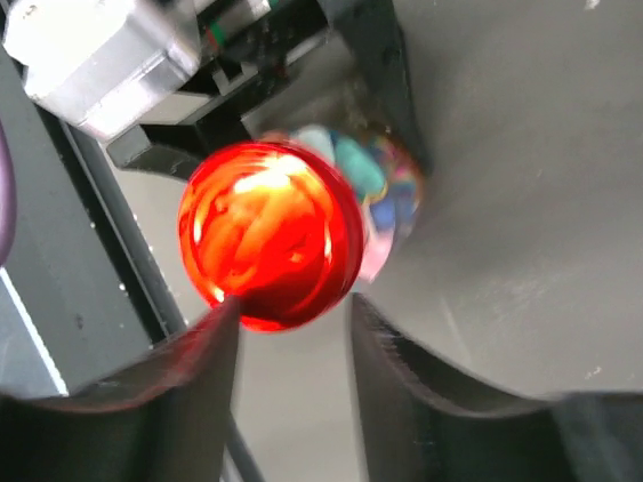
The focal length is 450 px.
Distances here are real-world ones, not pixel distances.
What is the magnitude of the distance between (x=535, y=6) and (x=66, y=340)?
410 mm

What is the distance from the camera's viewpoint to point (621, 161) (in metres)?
0.215

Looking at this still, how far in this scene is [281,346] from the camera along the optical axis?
306 millimetres

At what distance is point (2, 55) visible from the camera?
334 mm

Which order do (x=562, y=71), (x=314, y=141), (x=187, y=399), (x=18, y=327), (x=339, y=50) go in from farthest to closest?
(x=18, y=327)
(x=339, y=50)
(x=562, y=71)
(x=314, y=141)
(x=187, y=399)

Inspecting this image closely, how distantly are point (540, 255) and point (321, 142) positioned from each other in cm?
14.1

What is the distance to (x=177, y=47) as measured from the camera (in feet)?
0.359

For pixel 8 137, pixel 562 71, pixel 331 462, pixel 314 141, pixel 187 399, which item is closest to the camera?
pixel 187 399

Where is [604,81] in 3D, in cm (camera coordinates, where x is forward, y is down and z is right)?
(21.0, -7.4, 13.1)

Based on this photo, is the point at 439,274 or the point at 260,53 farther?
the point at 439,274

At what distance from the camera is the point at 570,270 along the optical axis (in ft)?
0.764

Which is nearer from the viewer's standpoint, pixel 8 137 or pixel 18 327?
pixel 8 137

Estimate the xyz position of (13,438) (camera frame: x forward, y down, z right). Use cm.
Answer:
(3.5, 1.6, -2.5)

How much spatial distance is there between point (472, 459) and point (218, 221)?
0.367 feet

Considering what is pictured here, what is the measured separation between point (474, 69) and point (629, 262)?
0.401ft

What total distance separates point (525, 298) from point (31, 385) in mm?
431

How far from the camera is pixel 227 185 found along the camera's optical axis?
0.462 ft

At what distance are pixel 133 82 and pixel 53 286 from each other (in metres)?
0.319

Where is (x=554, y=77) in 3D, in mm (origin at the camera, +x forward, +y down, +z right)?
(216, -78, 111)

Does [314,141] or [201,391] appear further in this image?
[314,141]

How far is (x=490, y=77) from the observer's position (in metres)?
0.226

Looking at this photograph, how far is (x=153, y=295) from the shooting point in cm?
34.6

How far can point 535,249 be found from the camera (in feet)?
0.776
